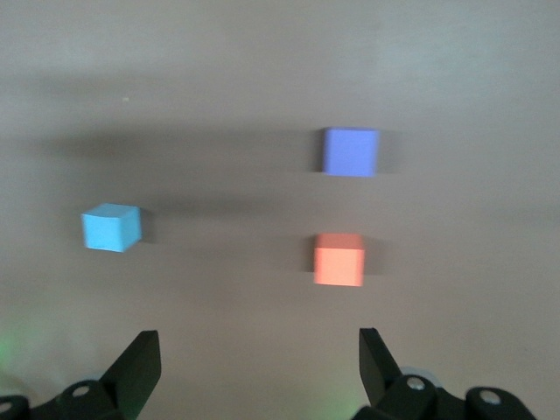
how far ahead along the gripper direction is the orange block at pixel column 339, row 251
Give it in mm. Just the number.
323
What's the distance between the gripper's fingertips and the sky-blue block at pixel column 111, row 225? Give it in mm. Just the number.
444
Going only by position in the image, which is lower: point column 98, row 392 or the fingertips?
point column 98, row 392
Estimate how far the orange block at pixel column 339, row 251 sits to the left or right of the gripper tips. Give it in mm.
right 96
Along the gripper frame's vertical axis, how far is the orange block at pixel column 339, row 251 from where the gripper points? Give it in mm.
down 36
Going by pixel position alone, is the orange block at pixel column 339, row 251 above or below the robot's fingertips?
above
